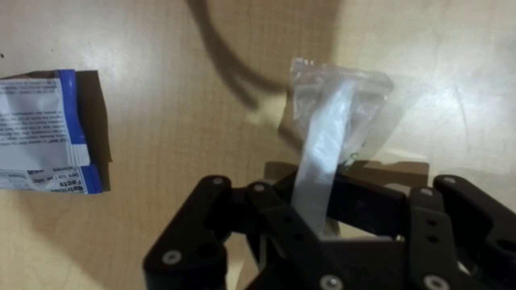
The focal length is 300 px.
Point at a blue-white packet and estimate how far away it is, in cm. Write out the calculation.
Position in the image: (45, 163)
Edges: (51, 71), (51, 191)
Size in pixels = 191 - 71 = 120 px
True size ≈ 6.9 cm
Depth = focal length * true size / size in pixels = 300 * 6.9 / 120 = 17.2 cm
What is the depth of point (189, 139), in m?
0.166
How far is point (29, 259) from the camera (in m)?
0.203
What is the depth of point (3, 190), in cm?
19.2
